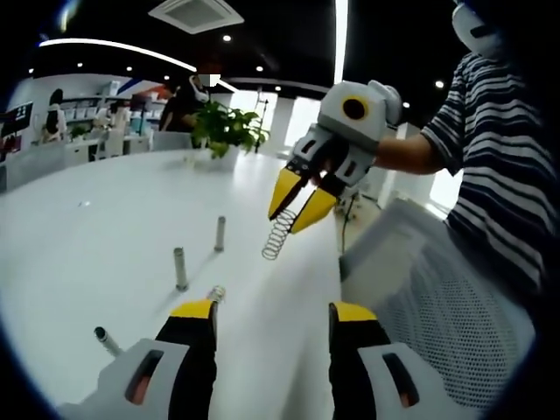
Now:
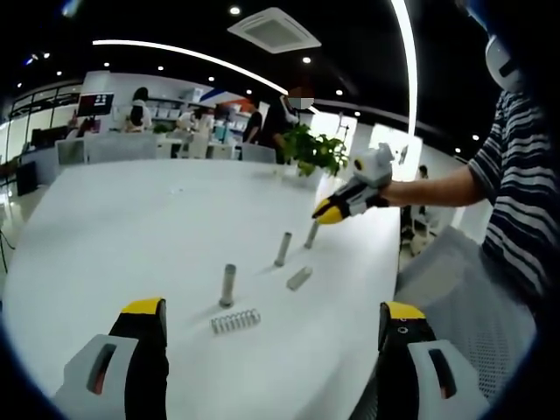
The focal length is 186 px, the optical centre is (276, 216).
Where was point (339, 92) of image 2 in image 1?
[259, 68]
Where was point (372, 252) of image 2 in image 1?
[303, 237]
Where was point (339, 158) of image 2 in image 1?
[256, 133]
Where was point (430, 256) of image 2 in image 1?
[378, 235]
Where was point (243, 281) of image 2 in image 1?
[142, 324]
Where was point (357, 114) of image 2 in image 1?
[278, 88]
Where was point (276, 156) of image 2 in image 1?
[192, 140]
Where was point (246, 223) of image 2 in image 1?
[144, 233]
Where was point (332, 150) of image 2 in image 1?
[246, 125]
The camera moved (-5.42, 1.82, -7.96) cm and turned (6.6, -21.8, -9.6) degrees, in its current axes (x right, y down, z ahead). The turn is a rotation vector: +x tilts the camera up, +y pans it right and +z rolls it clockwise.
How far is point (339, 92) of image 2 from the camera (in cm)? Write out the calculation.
In image 1: (259, 68)
Lens distortion: too large to triangulate
Estimated depth: about 372.6 cm
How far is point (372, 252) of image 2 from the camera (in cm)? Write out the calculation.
In image 1: (303, 237)
Lens distortion: too large to triangulate
Estimated depth: about 41.6 cm
